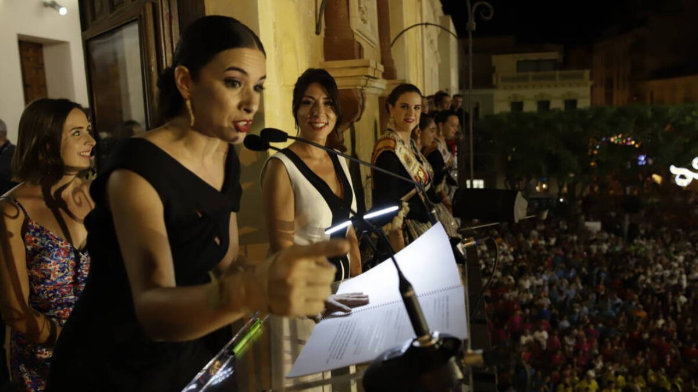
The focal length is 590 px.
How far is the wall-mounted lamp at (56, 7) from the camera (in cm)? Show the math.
Edges: (42, 1), (66, 13)
Real size: about 28.5 cm
Apparent size = sqrt((66 - 42)^2 + (13 - 1)^2) = 27 px
Depth = focal length * real size / apparent size = 590 * 28.5 / 27 = 622.8 cm
